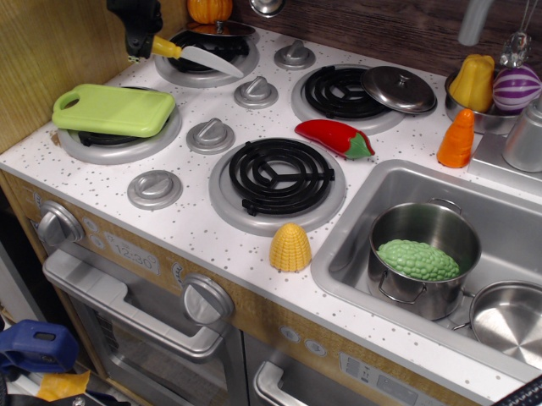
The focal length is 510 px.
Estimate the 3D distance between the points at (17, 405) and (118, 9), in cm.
40.5
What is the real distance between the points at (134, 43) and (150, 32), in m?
0.03
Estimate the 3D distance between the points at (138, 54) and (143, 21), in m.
0.03
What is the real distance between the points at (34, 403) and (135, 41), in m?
0.38
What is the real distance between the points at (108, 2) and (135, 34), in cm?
4.0
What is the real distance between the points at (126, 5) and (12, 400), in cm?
39.8
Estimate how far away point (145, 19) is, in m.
0.54
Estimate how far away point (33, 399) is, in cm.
26.1
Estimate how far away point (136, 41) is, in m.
0.53
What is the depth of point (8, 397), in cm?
26.2
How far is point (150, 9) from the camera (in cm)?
52.4
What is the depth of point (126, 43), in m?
0.56
